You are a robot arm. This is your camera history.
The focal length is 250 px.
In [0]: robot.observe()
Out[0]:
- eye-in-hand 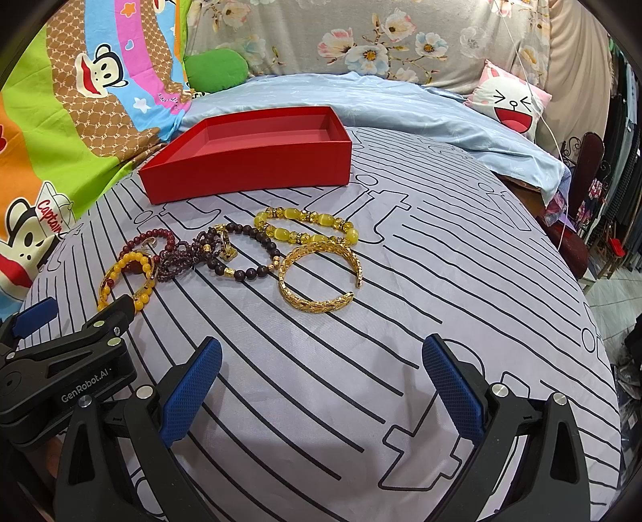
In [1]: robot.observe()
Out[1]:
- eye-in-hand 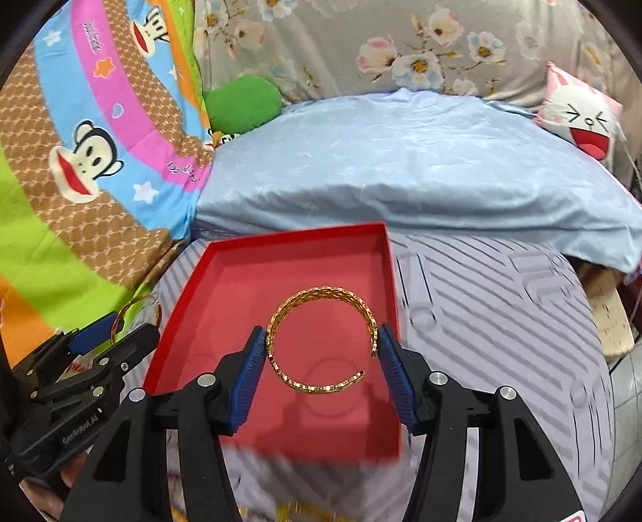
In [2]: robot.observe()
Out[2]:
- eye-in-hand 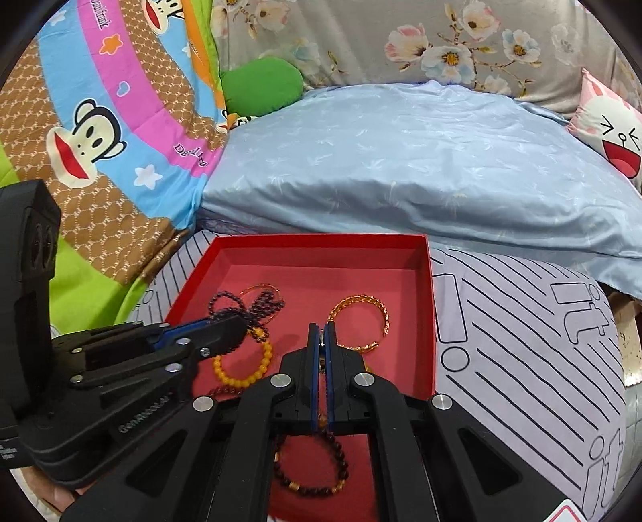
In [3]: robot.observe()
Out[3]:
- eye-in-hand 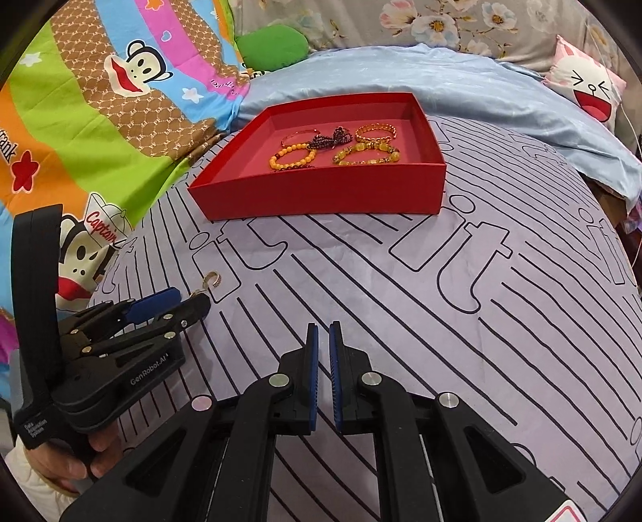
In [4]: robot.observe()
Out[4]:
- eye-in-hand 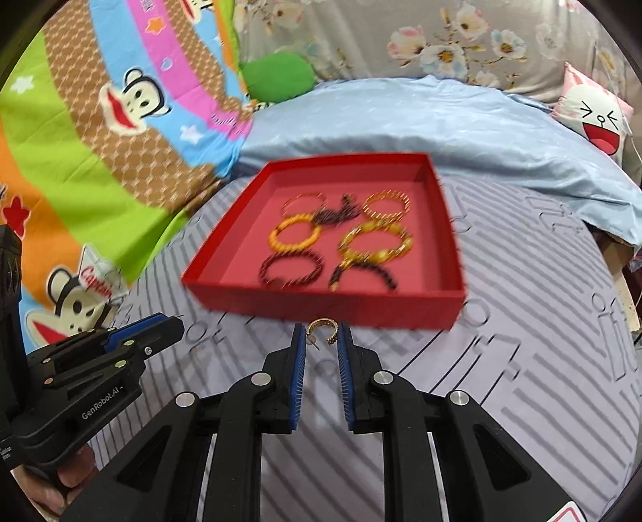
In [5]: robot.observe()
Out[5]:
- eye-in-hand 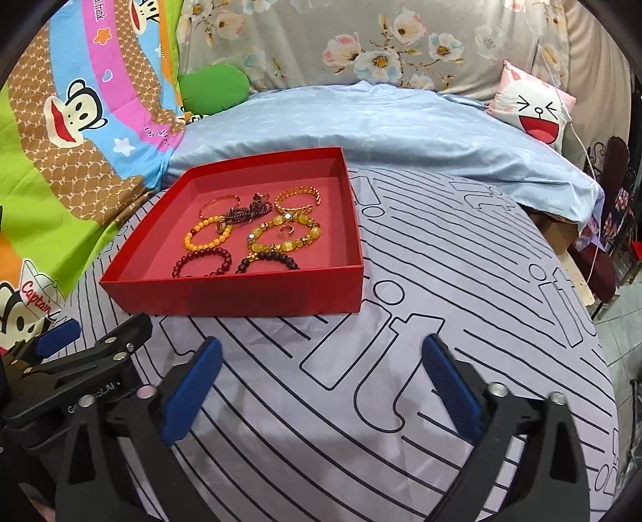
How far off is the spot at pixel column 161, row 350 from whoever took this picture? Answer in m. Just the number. 0.174
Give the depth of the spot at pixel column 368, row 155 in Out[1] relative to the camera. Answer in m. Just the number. 0.454
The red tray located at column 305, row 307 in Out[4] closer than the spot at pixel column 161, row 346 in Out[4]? No.
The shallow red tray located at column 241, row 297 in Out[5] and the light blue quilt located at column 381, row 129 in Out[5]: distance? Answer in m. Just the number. 0.440
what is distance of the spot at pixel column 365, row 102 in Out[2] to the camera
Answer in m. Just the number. 0.643
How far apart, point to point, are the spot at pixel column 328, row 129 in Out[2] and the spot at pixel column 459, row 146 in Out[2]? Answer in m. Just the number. 0.293
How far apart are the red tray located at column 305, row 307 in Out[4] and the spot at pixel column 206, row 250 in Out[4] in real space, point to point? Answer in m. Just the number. 0.132
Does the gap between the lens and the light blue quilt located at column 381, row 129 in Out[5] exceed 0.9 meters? No.
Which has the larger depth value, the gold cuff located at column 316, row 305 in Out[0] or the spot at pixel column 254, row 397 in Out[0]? gold cuff located at column 316, row 305 in Out[0]
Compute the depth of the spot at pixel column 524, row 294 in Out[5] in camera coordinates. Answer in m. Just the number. 0.178
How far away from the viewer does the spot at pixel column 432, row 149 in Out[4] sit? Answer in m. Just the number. 0.384
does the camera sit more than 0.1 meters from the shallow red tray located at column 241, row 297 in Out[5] Yes.
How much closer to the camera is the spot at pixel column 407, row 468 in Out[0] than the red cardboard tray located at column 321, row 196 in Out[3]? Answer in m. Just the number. 0.118
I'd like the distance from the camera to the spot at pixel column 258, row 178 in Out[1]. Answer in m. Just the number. 0.476
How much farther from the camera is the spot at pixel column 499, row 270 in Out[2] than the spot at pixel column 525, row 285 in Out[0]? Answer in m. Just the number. 0.065
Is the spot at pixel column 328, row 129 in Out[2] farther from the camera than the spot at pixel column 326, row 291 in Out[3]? Yes.
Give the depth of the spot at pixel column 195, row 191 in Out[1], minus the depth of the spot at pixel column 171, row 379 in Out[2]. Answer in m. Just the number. 0.415
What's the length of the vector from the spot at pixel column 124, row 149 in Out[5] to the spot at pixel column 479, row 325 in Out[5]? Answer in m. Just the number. 0.700
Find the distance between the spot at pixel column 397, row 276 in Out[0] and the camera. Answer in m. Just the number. 0.174
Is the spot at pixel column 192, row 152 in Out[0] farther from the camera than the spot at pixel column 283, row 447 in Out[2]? Yes.
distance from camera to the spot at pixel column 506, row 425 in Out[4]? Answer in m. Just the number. 0.115
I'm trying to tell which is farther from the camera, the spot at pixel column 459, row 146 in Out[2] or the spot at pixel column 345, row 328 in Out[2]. spot at pixel column 459, row 146 in Out[2]
